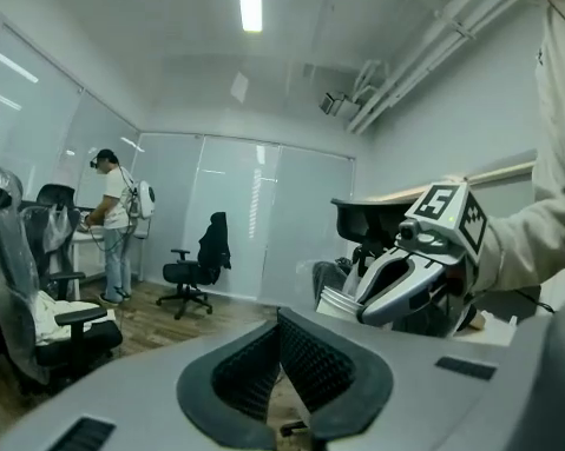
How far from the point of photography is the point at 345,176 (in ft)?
8.389

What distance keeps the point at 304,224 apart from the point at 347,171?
1046mm

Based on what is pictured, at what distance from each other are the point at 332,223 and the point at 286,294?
124.0cm

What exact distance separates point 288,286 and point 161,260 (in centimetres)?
190.2

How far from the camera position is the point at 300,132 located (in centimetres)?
249.6

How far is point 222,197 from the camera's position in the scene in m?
2.385

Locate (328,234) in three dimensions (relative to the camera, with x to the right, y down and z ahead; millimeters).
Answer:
(666, 137, 2537)

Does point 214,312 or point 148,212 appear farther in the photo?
point 214,312

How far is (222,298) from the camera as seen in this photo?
2307 mm

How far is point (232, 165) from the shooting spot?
7.889ft

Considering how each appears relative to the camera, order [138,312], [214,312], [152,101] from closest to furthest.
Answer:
[138,312] < [214,312] < [152,101]

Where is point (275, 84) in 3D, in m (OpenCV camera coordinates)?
(-0.098, -2.296, 2.436)

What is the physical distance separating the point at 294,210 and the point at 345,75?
7.591 ft

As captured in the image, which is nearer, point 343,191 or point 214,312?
point 214,312

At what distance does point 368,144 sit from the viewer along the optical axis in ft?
8.453

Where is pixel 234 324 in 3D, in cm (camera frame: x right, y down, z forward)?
(-51.9, 108.1, 175.1)

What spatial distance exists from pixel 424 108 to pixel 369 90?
2.259 ft

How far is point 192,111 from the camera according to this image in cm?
232.8

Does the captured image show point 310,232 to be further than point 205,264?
Yes

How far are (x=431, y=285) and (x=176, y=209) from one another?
2743mm

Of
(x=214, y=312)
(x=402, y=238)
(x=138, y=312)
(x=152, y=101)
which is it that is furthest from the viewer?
(x=152, y=101)

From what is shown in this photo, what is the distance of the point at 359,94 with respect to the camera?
1978mm

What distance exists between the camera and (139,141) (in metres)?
2.249
